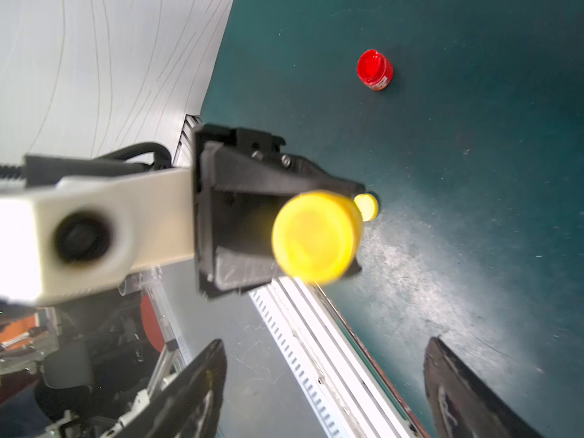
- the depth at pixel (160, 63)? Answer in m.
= 0.512
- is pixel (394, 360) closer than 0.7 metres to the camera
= yes
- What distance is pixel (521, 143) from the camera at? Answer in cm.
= 20.0
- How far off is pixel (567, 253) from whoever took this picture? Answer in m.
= 0.183
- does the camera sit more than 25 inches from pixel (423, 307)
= no
